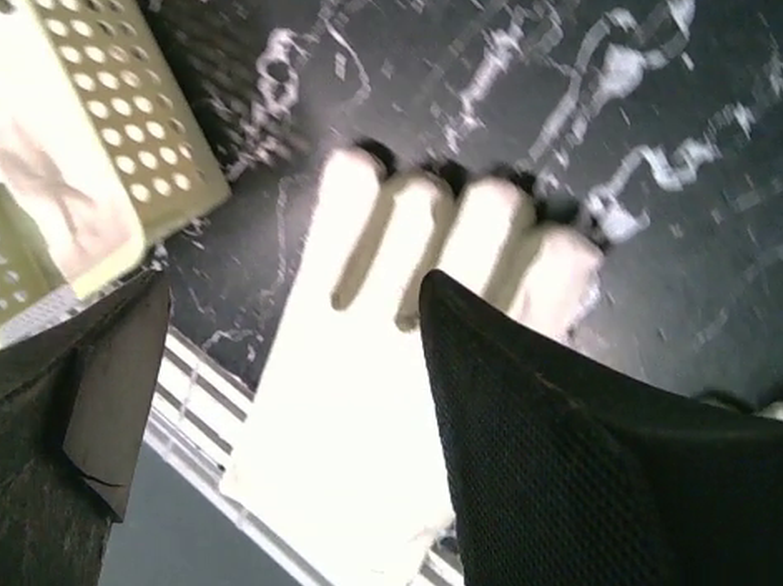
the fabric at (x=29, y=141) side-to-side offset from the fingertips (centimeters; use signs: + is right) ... -17.2
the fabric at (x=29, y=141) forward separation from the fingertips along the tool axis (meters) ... 0.209
